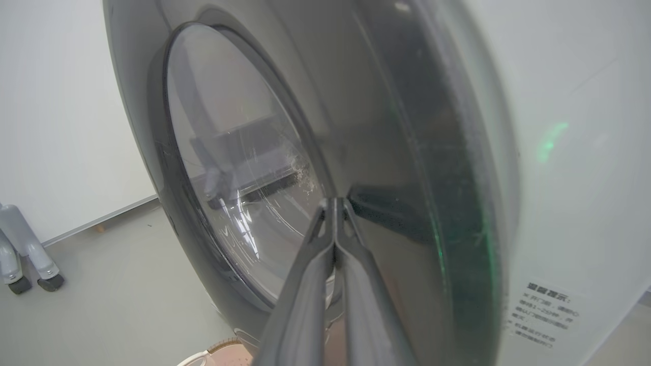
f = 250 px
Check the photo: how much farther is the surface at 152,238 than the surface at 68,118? 279 millimeters
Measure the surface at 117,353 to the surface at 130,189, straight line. 583 millimeters
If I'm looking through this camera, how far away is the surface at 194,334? 598 millimeters
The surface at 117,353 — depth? 560 millimeters
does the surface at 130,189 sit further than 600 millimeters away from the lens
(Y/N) Y
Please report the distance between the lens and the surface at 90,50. 675 millimeters
